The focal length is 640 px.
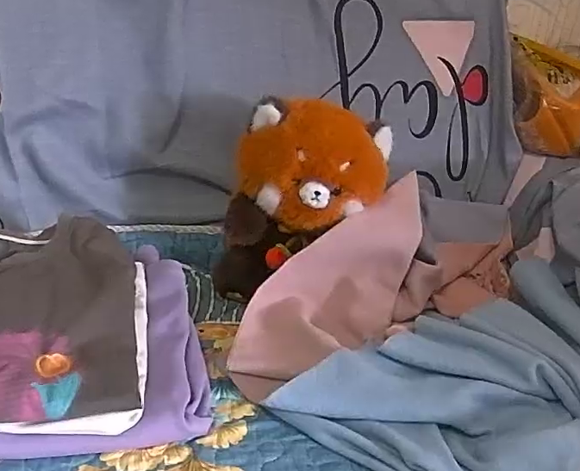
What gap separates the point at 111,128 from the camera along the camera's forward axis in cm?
71.1

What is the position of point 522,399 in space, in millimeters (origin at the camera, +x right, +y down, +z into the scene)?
(209, 133, 522)

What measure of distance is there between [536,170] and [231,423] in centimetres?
52.4

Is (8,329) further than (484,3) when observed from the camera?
No

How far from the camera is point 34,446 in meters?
0.423

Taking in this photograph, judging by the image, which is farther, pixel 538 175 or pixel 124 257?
pixel 538 175

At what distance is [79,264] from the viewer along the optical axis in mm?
553

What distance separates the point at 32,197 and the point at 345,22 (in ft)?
1.409

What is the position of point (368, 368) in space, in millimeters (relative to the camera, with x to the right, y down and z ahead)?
(68, 110, 533)

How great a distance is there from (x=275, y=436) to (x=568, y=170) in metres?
0.515

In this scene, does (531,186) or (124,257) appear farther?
(531,186)

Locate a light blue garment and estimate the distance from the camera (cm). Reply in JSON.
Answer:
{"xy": [456, 408], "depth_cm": 50.5}

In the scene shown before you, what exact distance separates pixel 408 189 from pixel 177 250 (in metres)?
0.269

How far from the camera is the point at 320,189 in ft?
1.988

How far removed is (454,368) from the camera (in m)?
0.540

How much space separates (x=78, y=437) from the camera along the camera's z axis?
43.4 cm

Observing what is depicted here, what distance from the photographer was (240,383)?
53.8 centimetres

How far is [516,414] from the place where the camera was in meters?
0.513
